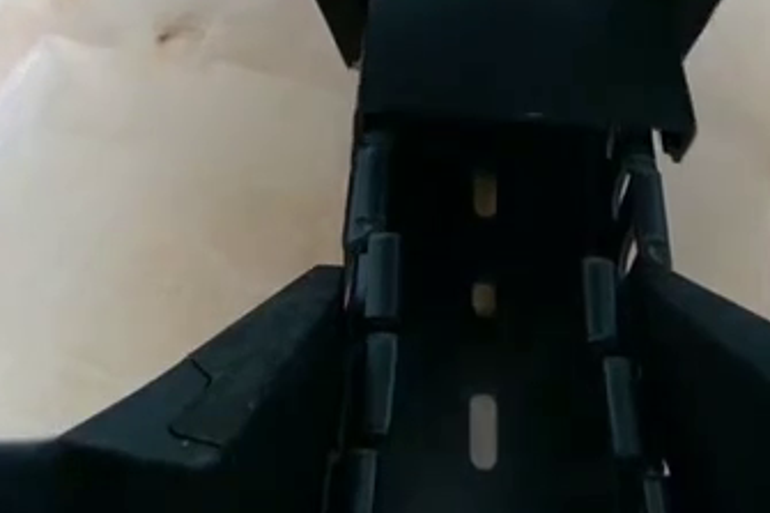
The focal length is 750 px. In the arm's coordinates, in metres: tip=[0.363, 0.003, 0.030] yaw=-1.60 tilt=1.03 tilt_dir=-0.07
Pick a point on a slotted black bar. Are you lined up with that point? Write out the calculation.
Slotted black bar: pixel (479, 442)
Where the gripper would land, going straight down: (497, 305)
Error right in the picture ~ -0.003 m
Error up in the picture ~ -0.021 m
Picture right, in the arm's axes = (cos(yaw), sin(yaw)) = (cos(-1.60), sin(-1.60)) = (-0.029, -1.000)
Picture up, in the arm's axes = (-sin(yaw), cos(yaw)) = (1.000, -0.029)
Move = error right * picture right + error up * picture up = -0.003 * (-0.029, -1.000) + (-0.021) * (1.000, -0.029) = (-0.021, 0.004) m
Target = tip + move = (0.363, 0.003) + (-0.021, 0.004) = (0.342, 0.007) m
Distance to move = sqrt((-0.021)**2 + 0.004**2) = 0.021 m
Lined up (within 0.02 m)? 0.021 >= 0.02, so no
